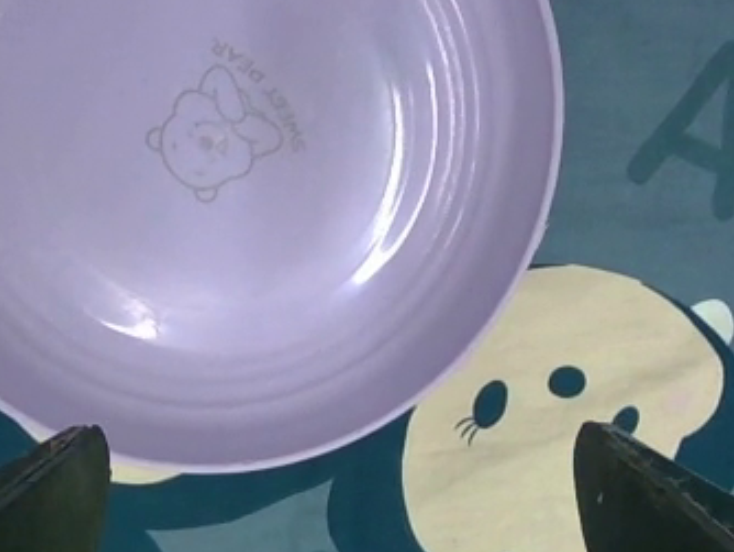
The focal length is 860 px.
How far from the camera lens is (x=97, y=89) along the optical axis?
0.804ft

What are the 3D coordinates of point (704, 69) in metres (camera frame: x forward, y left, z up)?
(0.303, -0.115, 0.070)

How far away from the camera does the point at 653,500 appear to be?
0.11 meters

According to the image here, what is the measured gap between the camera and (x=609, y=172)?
0.30m

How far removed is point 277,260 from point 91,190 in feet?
0.20

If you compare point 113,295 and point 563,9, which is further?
point 563,9

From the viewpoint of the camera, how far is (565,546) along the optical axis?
13.60 inches

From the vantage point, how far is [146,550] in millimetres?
292

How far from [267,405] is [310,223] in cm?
6.0

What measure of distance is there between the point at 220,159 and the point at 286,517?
0.13 meters

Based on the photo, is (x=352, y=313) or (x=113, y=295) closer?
(x=113, y=295)

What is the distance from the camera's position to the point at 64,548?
122mm

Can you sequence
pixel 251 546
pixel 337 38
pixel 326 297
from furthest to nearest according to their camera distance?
pixel 251 546 > pixel 326 297 > pixel 337 38

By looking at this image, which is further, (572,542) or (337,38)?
(572,542)

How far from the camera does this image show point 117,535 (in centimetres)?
28.7

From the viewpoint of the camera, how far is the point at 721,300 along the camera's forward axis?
0.33m

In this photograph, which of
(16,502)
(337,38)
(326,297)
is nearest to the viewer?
(16,502)

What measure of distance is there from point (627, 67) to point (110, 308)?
0.19 meters

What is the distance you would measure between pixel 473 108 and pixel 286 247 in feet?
0.24

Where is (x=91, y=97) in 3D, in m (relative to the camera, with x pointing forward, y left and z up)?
(0.245, 0.079, 0.051)

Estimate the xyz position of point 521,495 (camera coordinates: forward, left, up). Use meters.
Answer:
(0.332, -0.060, -0.086)

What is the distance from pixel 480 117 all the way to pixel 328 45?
0.05 meters

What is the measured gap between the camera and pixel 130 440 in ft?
0.84
